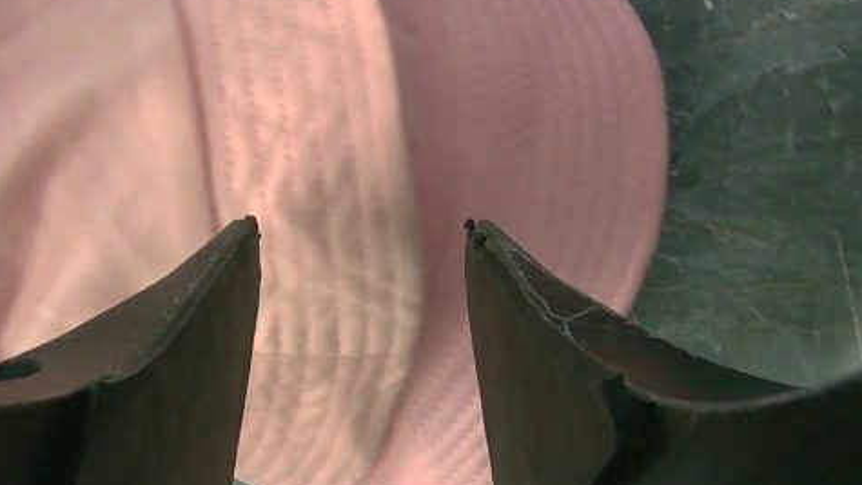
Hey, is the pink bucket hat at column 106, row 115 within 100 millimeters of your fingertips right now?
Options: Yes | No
Yes
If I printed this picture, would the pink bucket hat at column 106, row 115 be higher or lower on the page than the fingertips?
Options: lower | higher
higher
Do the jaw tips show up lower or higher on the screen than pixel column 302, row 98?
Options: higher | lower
lower
